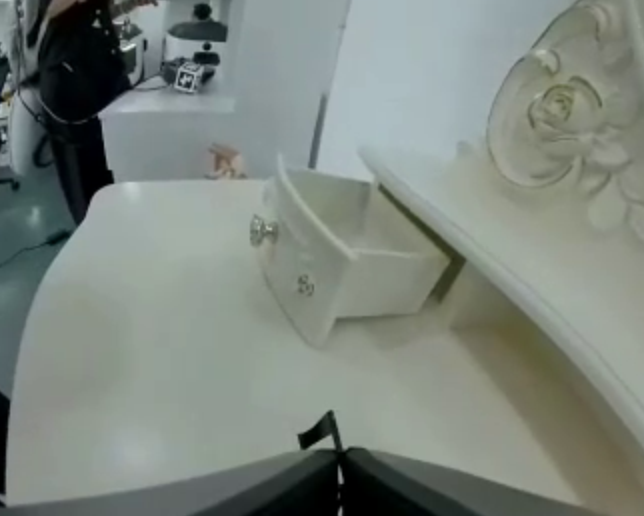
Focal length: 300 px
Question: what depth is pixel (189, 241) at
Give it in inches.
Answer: 11.8 in, roughly.

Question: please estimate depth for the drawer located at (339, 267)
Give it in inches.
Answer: Approximately 7.1 in.

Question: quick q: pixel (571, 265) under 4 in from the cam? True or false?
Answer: False

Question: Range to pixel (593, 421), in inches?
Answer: Approximately 7.4 in.

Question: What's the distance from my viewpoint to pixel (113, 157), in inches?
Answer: The camera is 31.5 in from pixel (113, 157).

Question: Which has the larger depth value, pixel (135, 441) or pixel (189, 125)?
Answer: Farther: pixel (189, 125)

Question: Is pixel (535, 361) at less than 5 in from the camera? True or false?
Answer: False

